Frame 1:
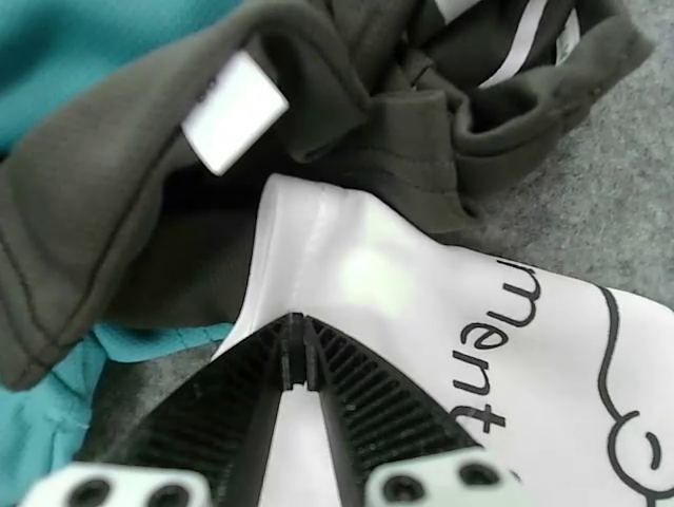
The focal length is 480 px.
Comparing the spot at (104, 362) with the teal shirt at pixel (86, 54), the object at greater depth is the spot at (104, 362).
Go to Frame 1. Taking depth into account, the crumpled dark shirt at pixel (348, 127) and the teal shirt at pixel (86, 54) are 5.5 centimetres apart.
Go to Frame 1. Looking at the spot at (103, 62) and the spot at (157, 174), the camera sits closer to the spot at (157, 174).
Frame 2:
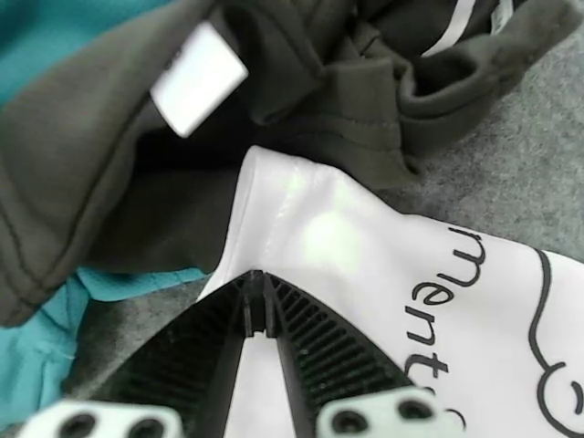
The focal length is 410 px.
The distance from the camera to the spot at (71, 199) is 7.5 centimetres.
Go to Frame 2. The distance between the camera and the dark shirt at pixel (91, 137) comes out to 7.0 centimetres.
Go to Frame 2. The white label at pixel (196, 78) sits 7.0 centimetres from the camera.
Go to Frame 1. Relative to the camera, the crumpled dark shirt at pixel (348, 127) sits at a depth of 9.4 centimetres.
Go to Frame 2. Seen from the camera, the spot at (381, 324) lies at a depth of 13.8 centimetres.
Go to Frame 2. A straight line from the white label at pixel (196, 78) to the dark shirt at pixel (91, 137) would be 2.0 centimetres long.
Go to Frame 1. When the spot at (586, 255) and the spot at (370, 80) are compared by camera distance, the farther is the spot at (586, 255).
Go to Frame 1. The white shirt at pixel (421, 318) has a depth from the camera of 13.8 centimetres.
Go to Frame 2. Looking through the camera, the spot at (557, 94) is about 14.9 centimetres away.
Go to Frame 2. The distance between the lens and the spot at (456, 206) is 14.7 centimetres.
